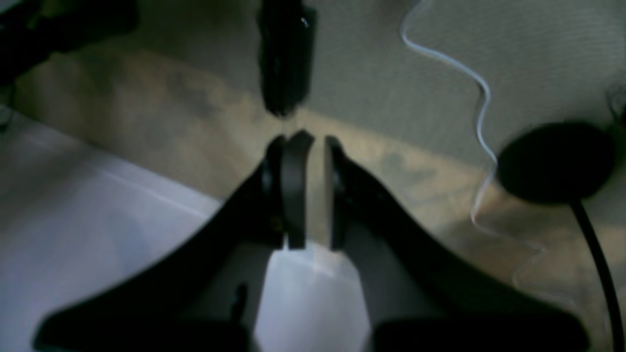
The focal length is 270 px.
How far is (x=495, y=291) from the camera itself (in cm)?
5.2

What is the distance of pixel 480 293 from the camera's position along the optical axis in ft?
0.167

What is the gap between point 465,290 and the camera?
51 mm
